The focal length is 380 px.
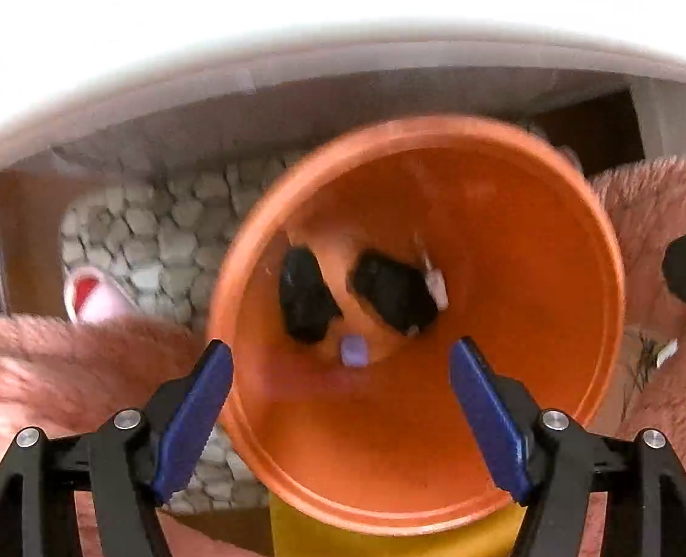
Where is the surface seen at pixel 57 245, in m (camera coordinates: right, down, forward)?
(-0.362, -0.035, 0.373)

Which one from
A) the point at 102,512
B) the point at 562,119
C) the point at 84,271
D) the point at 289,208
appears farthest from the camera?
the point at 562,119

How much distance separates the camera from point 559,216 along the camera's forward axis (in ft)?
0.70

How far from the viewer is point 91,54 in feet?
0.21

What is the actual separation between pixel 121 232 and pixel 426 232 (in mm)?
353

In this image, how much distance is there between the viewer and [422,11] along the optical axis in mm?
77

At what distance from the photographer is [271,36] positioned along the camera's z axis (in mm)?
73

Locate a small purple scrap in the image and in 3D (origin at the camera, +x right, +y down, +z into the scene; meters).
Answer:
[353, 351], at (0.012, 0.084, 0.422)

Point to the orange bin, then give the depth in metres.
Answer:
(553, 284), 0.253 metres

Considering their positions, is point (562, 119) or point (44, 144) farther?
point (562, 119)

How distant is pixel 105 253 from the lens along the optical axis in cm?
38.2

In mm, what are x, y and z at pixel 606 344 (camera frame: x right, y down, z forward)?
(173, 46, 201)

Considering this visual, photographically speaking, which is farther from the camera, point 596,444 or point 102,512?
point 596,444

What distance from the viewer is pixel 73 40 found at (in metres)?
0.06

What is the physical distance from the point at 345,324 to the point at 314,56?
14.14 inches

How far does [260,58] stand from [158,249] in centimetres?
37.2

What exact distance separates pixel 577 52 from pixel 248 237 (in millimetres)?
147

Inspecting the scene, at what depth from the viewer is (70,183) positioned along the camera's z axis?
0.37 m

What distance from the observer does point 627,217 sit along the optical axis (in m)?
0.24
